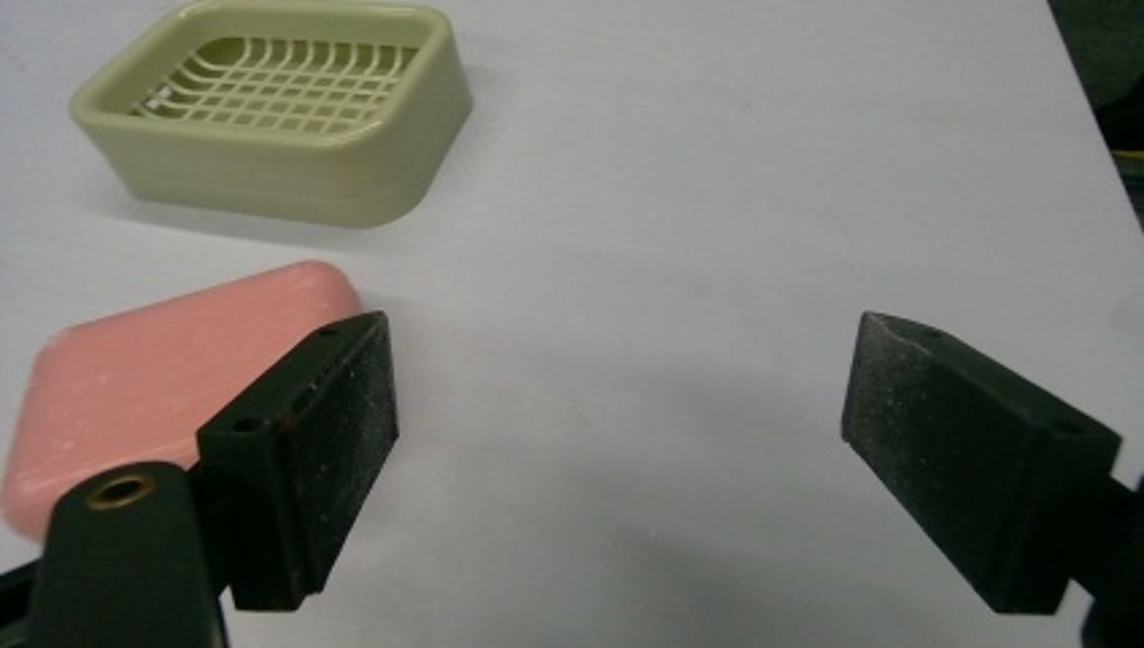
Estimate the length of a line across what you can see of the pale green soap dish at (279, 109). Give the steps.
Actual size ≈ 13.1 cm
Edge pixels: (77, 95), (462, 122)
Size in pixels = sqrt((462 - 77)^2 + (122 - 95)^2) = 386 px
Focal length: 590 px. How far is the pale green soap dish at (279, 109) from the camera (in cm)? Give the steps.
Distance = focal length * actual size / size in pixels = 590 * 13.1 / 386 = 20.0 cm
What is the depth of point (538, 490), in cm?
14.4
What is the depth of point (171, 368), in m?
0.136
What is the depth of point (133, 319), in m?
0.145
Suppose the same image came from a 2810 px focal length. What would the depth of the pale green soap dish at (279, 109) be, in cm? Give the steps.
Distance = focal length * actual size / size in pixels = 2810 * 13.1 / 386 = 95.4 cm
